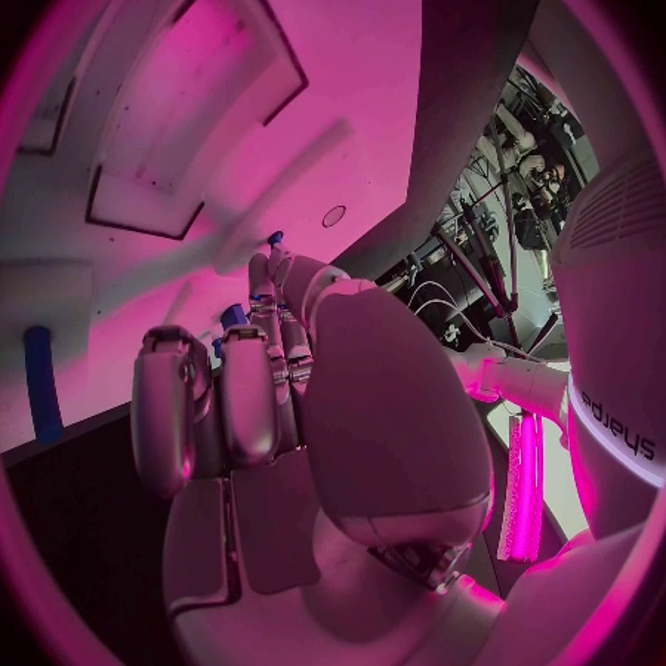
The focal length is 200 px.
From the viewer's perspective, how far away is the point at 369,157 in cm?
12.0

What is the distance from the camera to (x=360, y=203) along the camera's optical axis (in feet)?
0.555

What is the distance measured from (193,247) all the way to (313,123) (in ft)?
0.275

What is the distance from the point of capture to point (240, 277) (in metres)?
0.146

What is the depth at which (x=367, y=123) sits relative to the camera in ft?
0.300

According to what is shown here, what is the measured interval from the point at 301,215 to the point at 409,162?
11.3 centimetres

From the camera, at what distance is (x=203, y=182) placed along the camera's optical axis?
2.23 inches

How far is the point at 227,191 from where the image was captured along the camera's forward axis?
0.261ft

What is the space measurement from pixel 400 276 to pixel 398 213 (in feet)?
4.412

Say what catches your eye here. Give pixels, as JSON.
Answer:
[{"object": "board", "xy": [352, 61]}]

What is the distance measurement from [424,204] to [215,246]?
0.315 m

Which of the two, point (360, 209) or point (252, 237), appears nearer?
point (252, 237)

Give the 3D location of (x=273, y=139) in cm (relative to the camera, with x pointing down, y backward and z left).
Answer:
(-6.9, -7.1, 2.7)

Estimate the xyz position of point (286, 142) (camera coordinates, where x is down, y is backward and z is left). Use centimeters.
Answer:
(-7.2, -7.7, 2.2)

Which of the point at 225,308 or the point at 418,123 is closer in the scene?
the point at 418,123

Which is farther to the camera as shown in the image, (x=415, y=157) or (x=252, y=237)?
(x=415, y=157)

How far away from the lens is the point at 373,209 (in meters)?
0.196

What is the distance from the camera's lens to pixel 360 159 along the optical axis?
0.382ft
